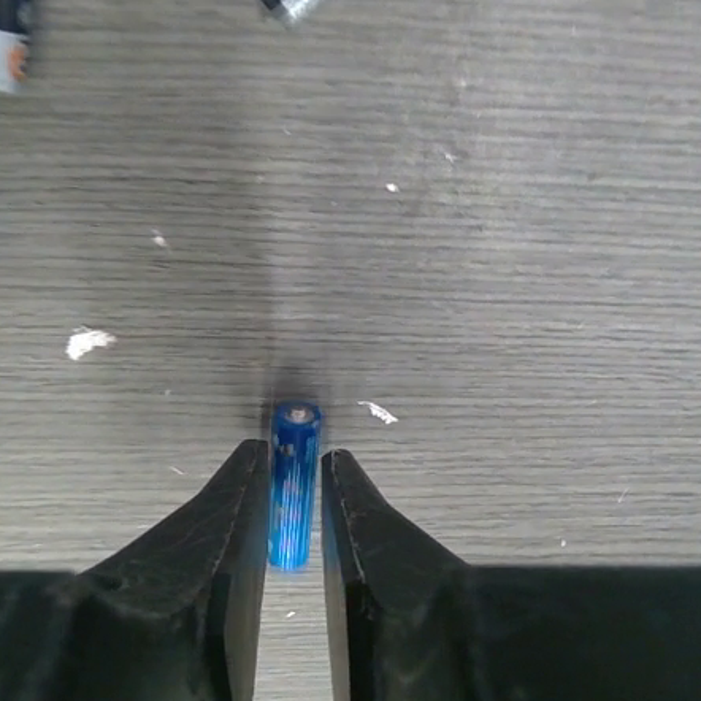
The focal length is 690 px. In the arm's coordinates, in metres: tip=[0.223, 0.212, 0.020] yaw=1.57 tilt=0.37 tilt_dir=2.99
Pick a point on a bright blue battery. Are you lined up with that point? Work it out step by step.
Bright blue battery: at (294, 432)
Where the gripper would land: (292, 460)
Gap right in the picture: about 0.000 m
Gap up in the picture: about 0.007 m
Picture right, in the arm's axes = (cos(yaw), sin(yaw)) = (cos(1.57), sin(1.57)) = (0.001, 1.000)
Picture up, in the arm's axes = (-sin(yaw), cos(yaw)) = (-1.000, 0.001)
Move = gap right * picture right + gap up * picture up = 0.000 * (0.001, 1.000) + 0.007 * (-1.000, 0.001) = (-0.007, 0.000) m
New position = tip + move = (0.223, 0.212) + (-0.007, 0.000) = (0.216, 0.212) m
Length of the move = sqrt((-0.007)^2 + 0.000^2) = 0.007 m
Lined up (within 0.02 m)? 0.007 < 0.02, so yes
